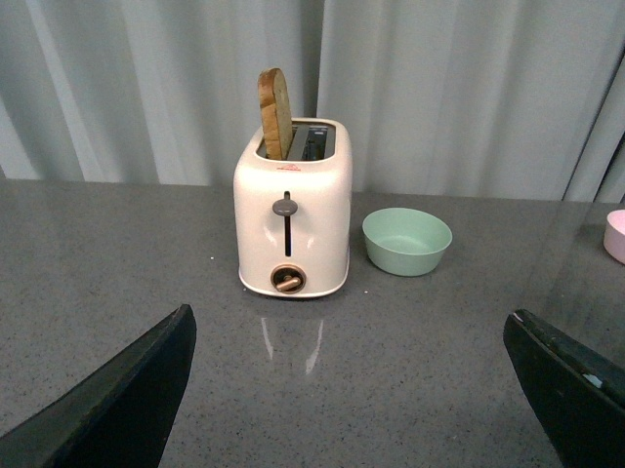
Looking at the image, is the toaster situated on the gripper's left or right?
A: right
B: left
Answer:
B
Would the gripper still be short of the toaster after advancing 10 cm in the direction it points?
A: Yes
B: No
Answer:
A
